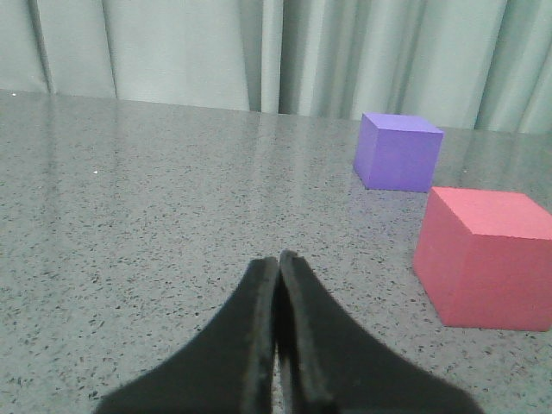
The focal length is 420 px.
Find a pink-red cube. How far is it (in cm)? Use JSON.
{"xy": [484, 254], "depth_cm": 21.6}
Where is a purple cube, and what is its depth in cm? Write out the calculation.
Pixel: (398, 148)
Edges: (356, 149), (437, 155)
Size in the image = sqrt((437 - 356)^2 + (155 - 149)^2) = 81 px
True size ≈ 8.0 cm
Depth = focal length * true size / size in the image = 420 * 8.0 / 81 = 41.5 cm
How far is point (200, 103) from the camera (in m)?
0.635
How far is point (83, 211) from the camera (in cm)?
31.5
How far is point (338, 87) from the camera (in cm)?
67.4
